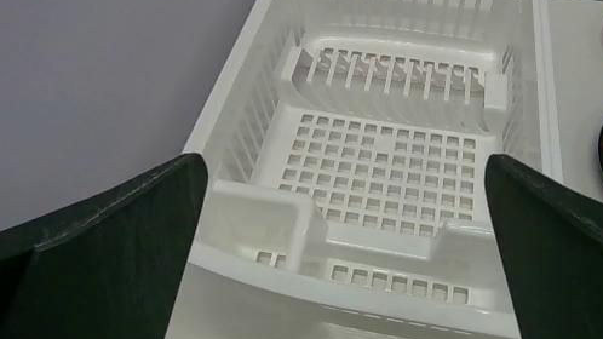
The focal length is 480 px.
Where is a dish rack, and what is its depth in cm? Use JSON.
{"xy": [385, 67], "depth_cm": 61.1}
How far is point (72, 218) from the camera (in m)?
0.091
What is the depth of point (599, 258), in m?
0.079
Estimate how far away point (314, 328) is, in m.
0.445
